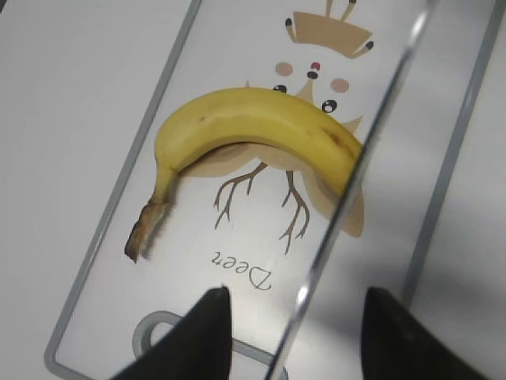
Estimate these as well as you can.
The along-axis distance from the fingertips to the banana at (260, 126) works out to 19 cm.
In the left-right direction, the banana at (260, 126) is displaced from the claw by 2 cm to the left.
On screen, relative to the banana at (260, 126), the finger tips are lower.
